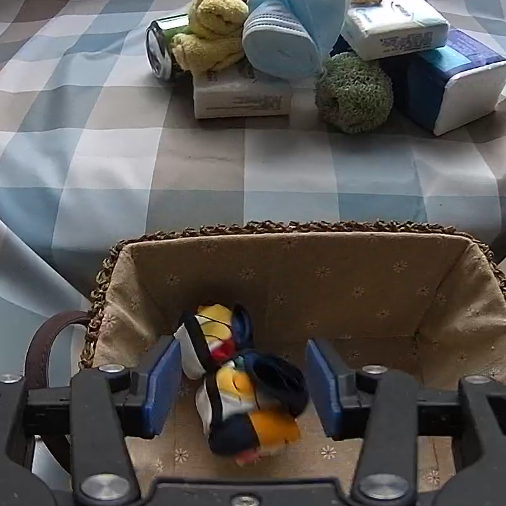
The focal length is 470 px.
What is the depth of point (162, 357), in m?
0.125
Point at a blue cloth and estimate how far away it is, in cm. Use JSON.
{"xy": [294, 21], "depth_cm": 30.2}
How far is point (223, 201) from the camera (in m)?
0.308
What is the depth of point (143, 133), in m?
0.344
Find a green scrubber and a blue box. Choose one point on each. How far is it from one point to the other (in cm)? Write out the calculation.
Green scrubber: pixel (354, 91), depth ≈ 31.9 cm
Blue box: pixel (458, 85), depth ≈ 31.8 cm
Gap in the image plane ≈ 8.4 cm
Depth gap = 31.9 - 31.8 = 0.1 cm
Total distance = √(gap in the image plane² + depth gap²) = √(8.4² + 0.1²) = 8.4 cm
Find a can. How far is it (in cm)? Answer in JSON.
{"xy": [164, 47], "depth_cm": 36.2}
